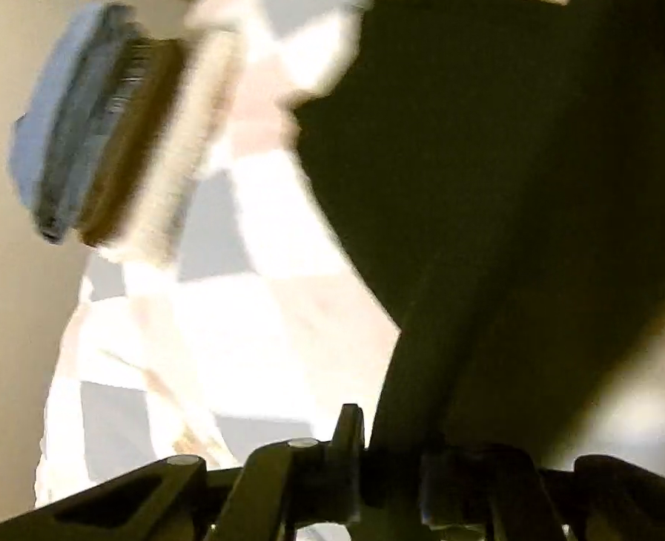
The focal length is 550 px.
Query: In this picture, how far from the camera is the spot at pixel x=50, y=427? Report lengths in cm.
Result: 69.6
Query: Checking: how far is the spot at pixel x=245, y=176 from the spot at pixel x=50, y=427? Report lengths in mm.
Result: 477
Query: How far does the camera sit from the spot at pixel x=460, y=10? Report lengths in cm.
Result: 31.8
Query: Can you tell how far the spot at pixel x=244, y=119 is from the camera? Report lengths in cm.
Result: 55.1
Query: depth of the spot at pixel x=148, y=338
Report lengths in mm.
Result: 612
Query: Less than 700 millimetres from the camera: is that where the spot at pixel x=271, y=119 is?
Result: Yes
